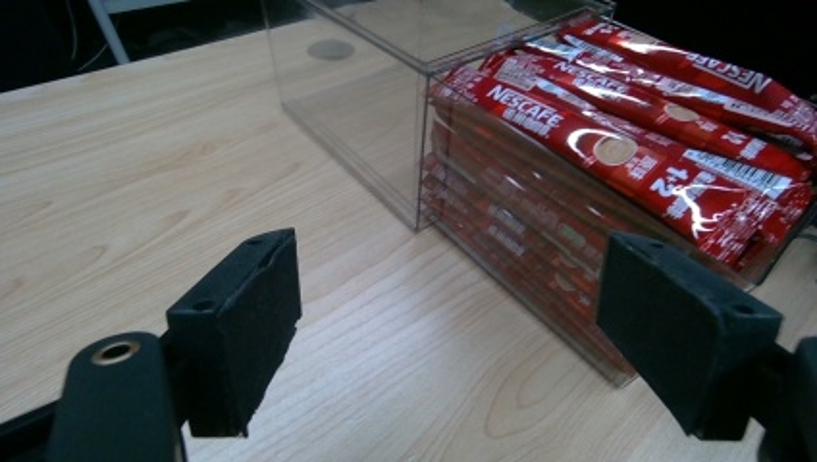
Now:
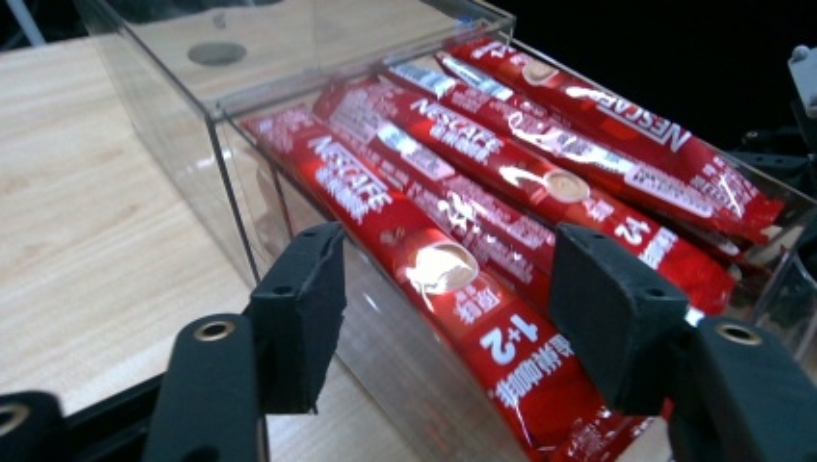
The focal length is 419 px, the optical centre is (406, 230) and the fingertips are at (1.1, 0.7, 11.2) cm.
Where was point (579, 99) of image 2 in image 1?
[677, 59]
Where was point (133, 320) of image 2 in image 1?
[319, 240]
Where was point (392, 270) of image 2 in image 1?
[577, 163]
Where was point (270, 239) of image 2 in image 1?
[430, 175]
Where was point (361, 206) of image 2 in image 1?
[543, 127]
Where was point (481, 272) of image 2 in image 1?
[639, 147]
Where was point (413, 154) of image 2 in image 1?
[566, 96]
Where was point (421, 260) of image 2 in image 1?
[596, 150]
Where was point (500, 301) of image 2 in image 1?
[656, 161]
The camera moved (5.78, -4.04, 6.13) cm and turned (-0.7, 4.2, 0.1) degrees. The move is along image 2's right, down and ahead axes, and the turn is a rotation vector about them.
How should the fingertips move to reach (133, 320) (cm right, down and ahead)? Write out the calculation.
Same point in image 1: (319, 240)
Lens distortion: small
Corrected for the turn = (319, 240) rotated by (0.7, -4.2, -0.1) degrees = (286, 235)
Parallax in x = 286 - 133 = 153 px
Pixels from centre = 286 - 406 = -120 px
Depth = (focal length * move right - pixels from centre * move ahead) / parallax = (419 * 5.78 - (-120) * 6.13) / 153 = (2421.82 - (-735.6)) / 153 = 3157.42 / 153 = 20.6 cm
Right of the camera = (x - centre x) * depth / focal length = (133 - 406) * 20.6 / 419 = -13.4 cm
Down from the camera = (y - centre y) * depth / focal length = (320 - 230) * 20.6 / 419 = 4.4 cm
From the fingertips = (right, down, depth) - fingertips = (-13.4, 4.4, 20.6) - (1.1, 0.7, 11.2) = (-14.5, 3.7, 9.4) cm
Would closing now pinch that exact spot? no
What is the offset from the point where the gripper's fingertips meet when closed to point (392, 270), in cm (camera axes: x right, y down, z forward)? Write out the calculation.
Same point in image 1: (577, 163)
Lens distortion: small
Corrected for the turn = (577, 163) rotated by (0.7, -4.2, -0.1) degrees = (542, 159)
Parallax in x = 542 - 392 = 150 px
Pixels from centre = 542 - 406 = 136 px
Depth = (focal length * move right - pixels from centre * move ahead) / parallax = (419 * 5.78 - 136 * 6.13) / 150 = (2421.82 - 833.68) / 150 = 1588.14 / 150 = 10.6 cm
Right of the camera = (x - centre x) * depth / focal length = (392 - 406) * 10.6 / 419 = -0.4 cm
Down from the camera = (y - centre y) * depth / focal length = (270 - 230) * 10.6 / 419 = 1.0 cm
From the fingertips = (right, down, depth) - fingertips = (-0.4, 1.0, 10.6) - (1.1, 0.7, 11.2) = (-1.5, 0.3, -0.6) cm
Would closing now pinch that exact spot? yes
